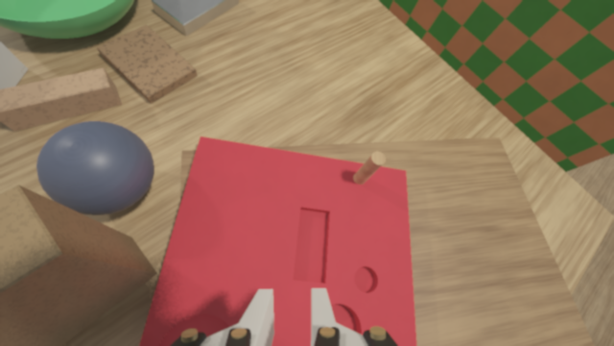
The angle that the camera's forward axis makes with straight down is 25°.
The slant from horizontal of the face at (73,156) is 10°.
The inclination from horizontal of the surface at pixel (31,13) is 0°.
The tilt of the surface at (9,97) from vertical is 90°.
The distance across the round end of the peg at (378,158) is 11 millimeters.
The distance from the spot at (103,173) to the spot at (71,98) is 99 millimeters.
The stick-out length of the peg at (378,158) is 40 millimeters.
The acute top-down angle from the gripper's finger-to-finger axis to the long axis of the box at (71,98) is 26°.
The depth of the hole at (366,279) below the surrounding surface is 7 millimeters.
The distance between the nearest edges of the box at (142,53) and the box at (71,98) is 10 millimeters.
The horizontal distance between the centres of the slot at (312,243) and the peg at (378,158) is 68 millimeters.
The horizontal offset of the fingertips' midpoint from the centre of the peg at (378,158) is 116 millimeters.
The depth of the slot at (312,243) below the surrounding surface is 7 millimeters.
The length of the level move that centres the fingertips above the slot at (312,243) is 48 millimeters.
